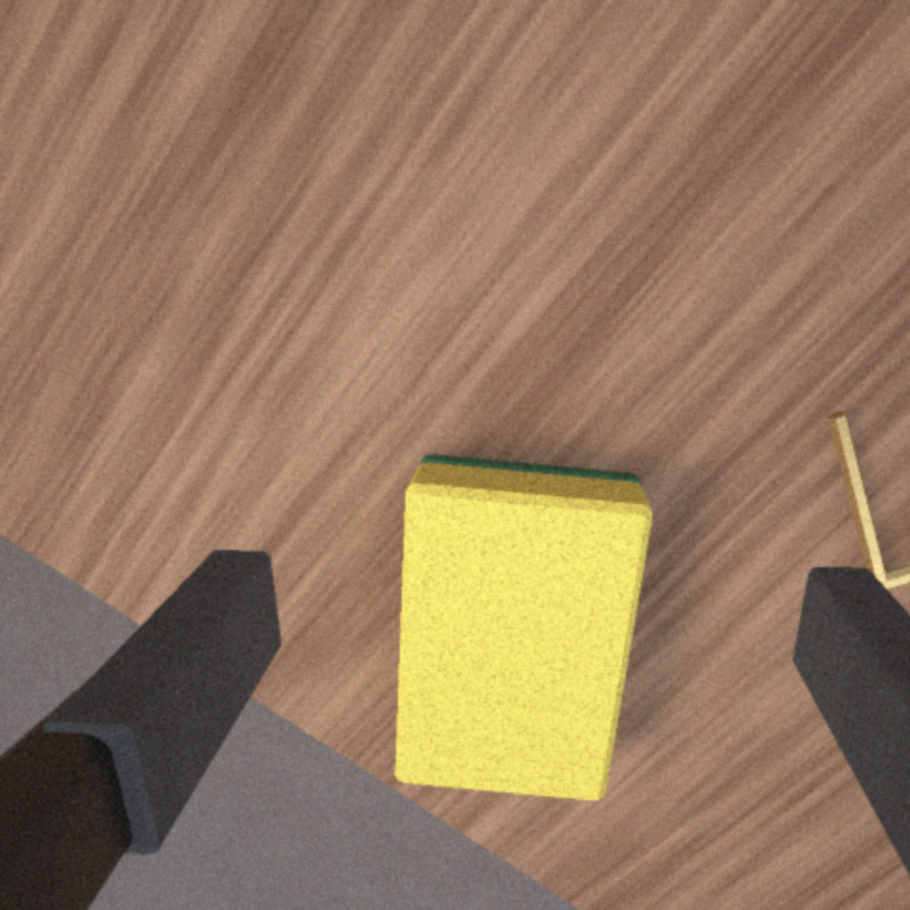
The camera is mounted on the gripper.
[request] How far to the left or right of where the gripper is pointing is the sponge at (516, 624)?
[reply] left: 0.005 meters
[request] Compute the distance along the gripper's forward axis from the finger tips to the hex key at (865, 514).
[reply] ~0.085 meters
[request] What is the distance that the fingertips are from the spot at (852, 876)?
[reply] ~0.210 meters
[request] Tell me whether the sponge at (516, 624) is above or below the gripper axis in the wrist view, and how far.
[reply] down: 0.046 meters
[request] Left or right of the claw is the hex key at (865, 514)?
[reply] right
